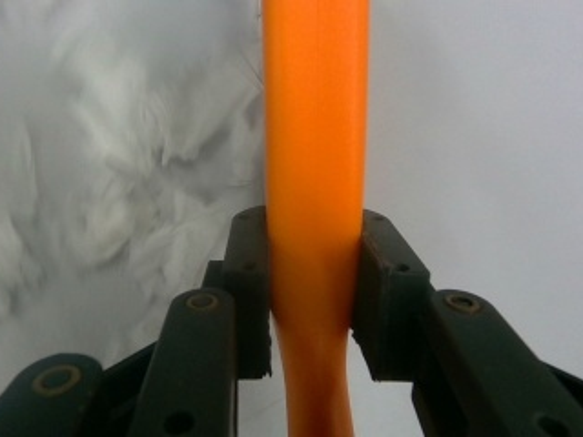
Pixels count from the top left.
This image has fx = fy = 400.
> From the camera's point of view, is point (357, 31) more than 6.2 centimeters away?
yes
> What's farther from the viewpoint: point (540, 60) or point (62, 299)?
point (540, 60)
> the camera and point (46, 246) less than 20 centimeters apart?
yes
